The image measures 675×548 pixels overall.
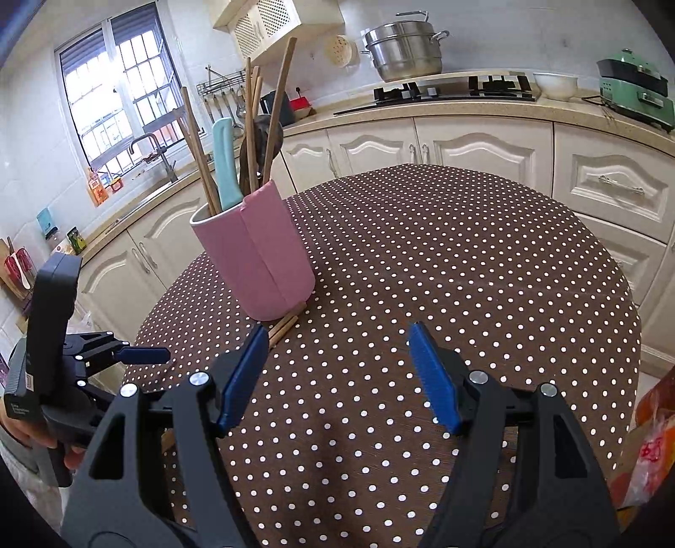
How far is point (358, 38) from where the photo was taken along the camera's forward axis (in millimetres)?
1061

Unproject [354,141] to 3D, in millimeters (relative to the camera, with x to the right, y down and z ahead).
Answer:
(56, -438, 886)

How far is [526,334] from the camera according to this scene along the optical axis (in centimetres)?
14.1

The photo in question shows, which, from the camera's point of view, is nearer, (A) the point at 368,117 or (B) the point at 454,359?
(B) the point at 454,359

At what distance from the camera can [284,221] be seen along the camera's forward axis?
8.09 inches

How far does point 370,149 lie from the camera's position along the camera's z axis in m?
0.862

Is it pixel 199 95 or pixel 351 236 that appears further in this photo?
pixel 199 95

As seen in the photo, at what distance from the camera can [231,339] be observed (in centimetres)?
22.5

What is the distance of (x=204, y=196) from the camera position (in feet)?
3.466

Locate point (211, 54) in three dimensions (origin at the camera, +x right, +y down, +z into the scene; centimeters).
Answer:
(-88.2, -142.0, 120.4)

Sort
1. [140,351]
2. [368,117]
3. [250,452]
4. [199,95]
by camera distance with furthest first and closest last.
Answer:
[199,95] > [368,117] > [140,351] > [250,452]

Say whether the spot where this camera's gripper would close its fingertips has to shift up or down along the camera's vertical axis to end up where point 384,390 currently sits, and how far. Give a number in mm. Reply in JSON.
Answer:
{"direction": "down", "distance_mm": 47}

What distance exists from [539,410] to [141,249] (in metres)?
1.259

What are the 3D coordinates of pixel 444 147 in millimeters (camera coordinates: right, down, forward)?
(302, -326, 658)

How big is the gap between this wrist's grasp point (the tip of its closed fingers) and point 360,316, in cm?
7.9

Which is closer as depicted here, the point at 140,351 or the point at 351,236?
the point at 140,351

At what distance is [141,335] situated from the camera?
26.9 cm

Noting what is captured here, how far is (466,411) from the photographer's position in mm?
61

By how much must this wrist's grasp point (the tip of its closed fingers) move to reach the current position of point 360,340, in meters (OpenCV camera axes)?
(0.014, 0.024, 0.058)

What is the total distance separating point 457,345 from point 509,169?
61.1 cm

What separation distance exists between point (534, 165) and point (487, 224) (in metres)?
0.446

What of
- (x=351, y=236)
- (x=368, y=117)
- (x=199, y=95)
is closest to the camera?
(x=351, y=236)

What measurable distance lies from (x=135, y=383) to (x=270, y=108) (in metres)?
1.485

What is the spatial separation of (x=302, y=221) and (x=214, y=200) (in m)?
0.180

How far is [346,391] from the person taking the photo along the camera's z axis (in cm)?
15.6

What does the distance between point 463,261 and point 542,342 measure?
0.108m

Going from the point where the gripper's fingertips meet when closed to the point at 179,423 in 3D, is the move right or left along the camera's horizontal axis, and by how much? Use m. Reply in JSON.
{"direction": "left", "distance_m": 0.046}
